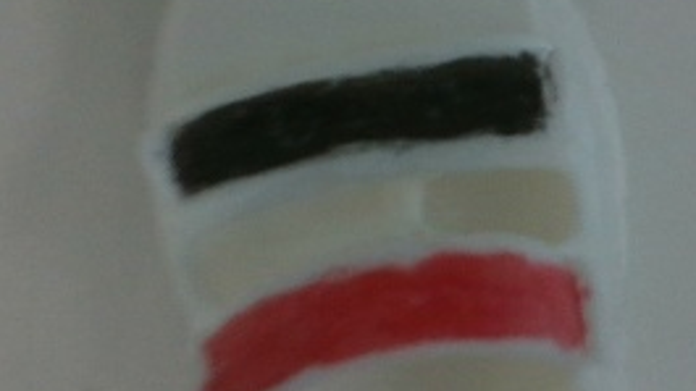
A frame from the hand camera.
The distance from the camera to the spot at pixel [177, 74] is 13 cm.
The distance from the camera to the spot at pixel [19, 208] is 16 cm.
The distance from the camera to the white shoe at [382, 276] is 11 cm.
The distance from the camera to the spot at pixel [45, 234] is 16 cm.
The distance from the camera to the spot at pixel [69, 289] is 17 cm.
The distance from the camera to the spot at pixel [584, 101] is 15 cm.
